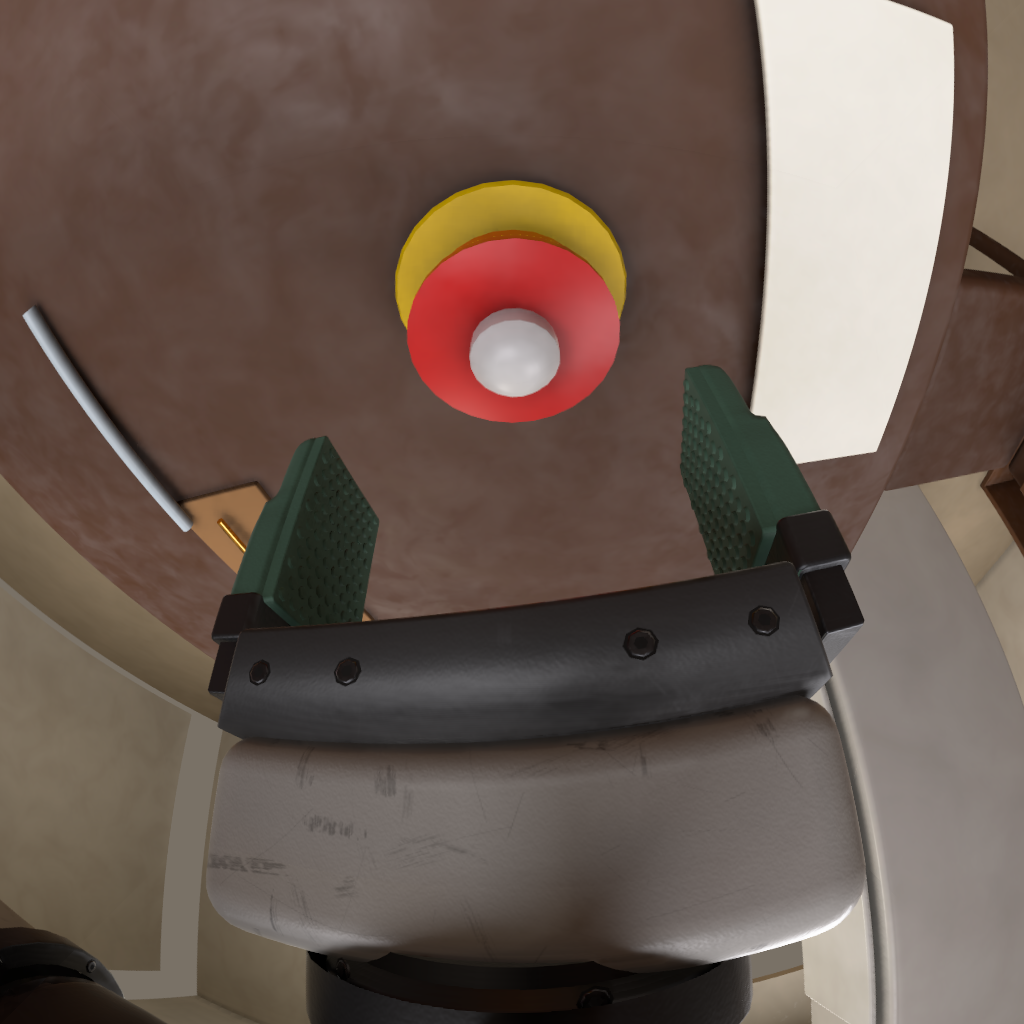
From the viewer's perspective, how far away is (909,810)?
673 millimetres

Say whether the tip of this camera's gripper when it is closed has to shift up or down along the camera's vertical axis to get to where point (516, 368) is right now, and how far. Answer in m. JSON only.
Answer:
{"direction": "up", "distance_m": 0.034}

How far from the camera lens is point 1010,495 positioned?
1.311 metres

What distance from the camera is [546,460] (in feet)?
1.031

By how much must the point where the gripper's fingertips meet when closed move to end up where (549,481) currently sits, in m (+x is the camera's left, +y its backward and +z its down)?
(-0.026, -0.199, -0.004)

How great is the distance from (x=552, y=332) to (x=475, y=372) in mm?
32

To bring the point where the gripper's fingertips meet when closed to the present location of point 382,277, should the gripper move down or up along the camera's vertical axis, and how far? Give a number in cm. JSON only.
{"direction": "up", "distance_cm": 10.1}

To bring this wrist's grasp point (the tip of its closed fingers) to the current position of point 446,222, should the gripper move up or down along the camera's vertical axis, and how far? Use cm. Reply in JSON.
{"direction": "up", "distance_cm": 11.1}

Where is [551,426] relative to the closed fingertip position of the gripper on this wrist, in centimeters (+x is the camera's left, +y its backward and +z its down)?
(-2.4, -16.2, -3.6)

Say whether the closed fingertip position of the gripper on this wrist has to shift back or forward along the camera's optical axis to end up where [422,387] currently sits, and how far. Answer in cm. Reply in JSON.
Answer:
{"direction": "forward", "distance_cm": 13.7}

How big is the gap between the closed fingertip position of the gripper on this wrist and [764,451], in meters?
0.067

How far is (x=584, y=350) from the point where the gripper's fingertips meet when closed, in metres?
0.078

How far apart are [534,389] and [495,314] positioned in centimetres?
3.2

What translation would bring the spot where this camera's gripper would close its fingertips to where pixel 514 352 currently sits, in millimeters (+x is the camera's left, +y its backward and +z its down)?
(-1, -30, -39)

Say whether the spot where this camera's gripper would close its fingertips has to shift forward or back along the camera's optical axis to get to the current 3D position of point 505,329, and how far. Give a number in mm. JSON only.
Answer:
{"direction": "forward", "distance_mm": 30}

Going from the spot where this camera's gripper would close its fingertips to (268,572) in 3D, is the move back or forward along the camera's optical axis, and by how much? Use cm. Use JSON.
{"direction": "back", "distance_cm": 3.6}

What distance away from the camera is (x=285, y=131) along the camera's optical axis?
150 mm

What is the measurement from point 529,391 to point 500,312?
0.032 m

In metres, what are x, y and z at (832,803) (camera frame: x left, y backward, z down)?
(-0.038, -0.040, 0.034)

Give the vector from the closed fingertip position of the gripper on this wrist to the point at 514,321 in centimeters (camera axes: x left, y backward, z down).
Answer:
(-0.1, -3.0, -5.1)
